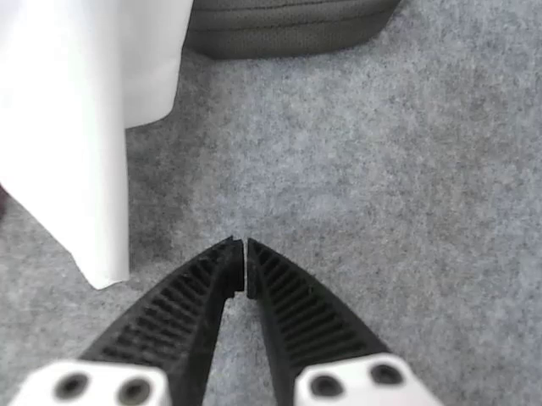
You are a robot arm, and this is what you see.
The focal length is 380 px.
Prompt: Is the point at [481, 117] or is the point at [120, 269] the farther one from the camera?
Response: point at [481, 117]

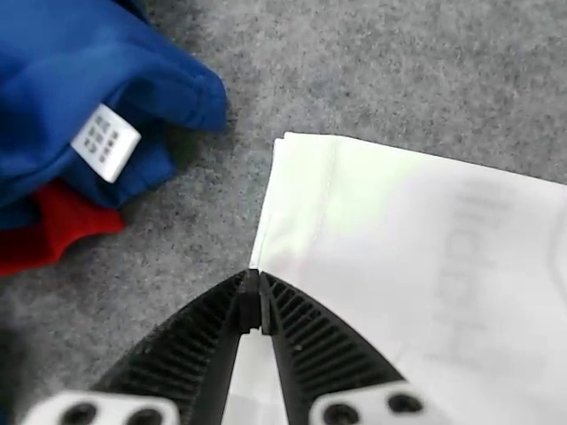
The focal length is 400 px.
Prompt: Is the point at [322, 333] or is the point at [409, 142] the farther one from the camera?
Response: point at [409, 142]

